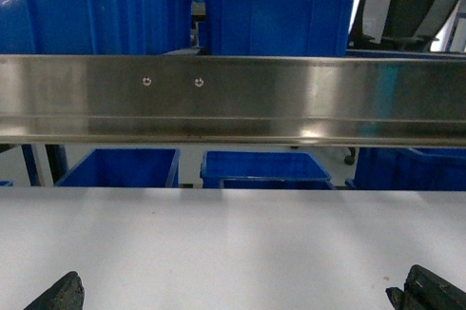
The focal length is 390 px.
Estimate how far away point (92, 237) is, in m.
0.435
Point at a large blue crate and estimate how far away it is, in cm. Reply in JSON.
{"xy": [257, 14], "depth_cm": 86.1}
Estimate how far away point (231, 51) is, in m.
0.891
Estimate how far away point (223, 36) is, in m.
0.880
